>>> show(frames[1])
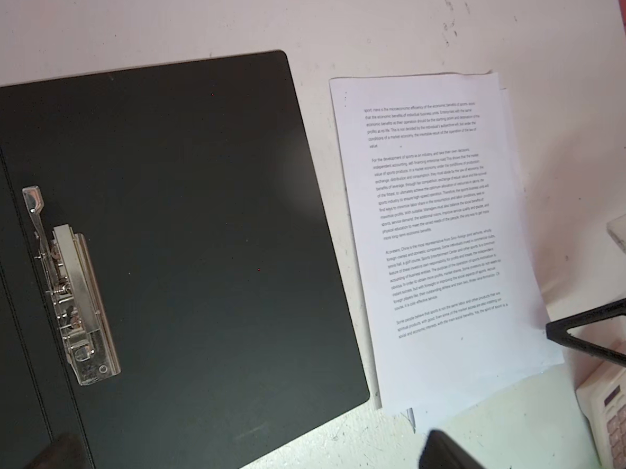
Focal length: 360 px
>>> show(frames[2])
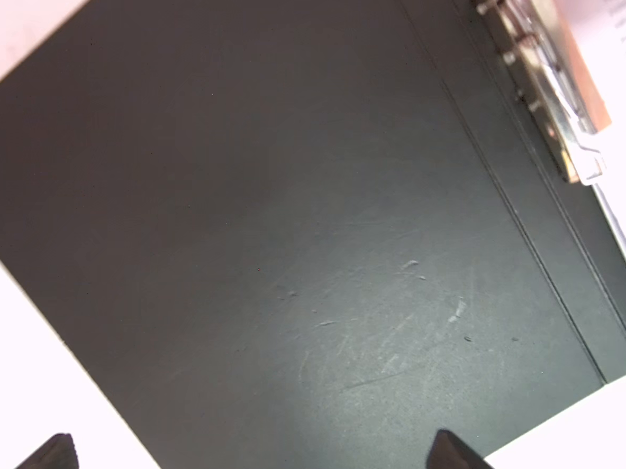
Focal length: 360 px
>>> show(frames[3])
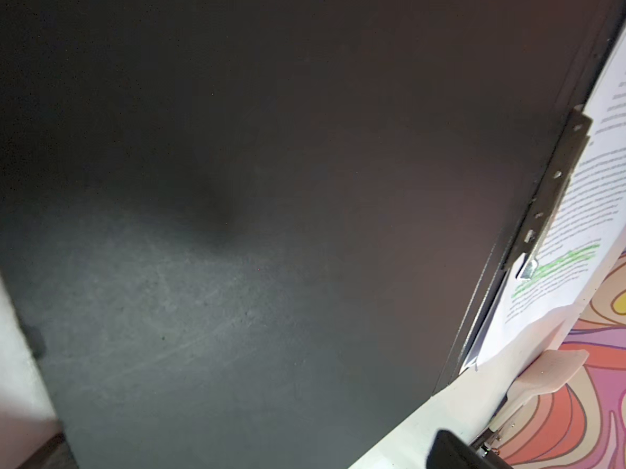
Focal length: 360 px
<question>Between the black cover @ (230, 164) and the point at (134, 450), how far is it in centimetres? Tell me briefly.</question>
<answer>8.5 cm or so.</answer>
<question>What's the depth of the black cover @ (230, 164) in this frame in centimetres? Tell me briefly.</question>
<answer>8.1 cm or so.</answer>
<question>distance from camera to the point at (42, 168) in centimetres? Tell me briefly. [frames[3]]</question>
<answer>Roughly 5.4 cm.</answer>
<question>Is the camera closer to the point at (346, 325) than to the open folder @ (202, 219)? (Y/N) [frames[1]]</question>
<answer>N</answer>
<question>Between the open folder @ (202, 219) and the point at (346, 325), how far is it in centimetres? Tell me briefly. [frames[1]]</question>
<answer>It comes to 15.9 cm.</answer>
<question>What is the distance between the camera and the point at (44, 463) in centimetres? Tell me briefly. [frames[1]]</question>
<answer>About 6.7 cm.</answer>
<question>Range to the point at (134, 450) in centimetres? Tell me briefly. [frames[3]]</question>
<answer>Depth: 9.6 cm.</answer>
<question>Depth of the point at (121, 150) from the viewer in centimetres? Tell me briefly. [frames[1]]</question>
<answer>Around 25.0 cm.</answer>
